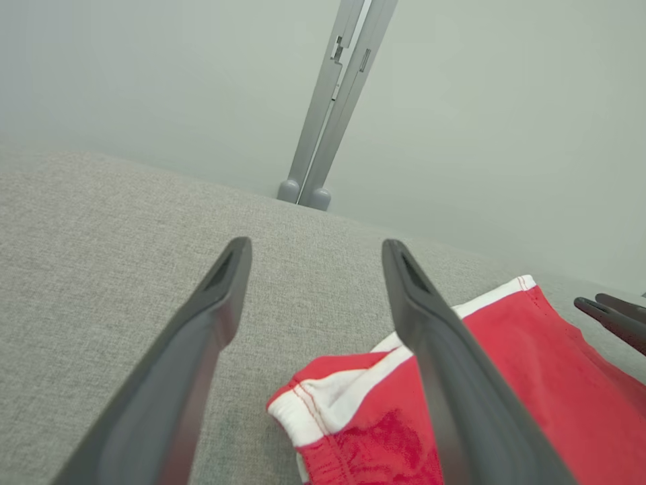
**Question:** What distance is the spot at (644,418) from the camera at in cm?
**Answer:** 24.9

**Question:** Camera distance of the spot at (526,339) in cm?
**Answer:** 27.9

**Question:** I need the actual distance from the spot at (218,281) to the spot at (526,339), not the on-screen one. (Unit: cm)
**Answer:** 28.4

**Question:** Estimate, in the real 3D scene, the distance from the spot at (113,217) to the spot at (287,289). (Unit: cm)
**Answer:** 14.3

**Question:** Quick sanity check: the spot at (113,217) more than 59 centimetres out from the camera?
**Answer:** No

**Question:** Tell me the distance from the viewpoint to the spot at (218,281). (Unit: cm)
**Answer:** 8.7

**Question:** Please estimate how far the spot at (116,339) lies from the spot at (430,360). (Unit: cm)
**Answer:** 16.9

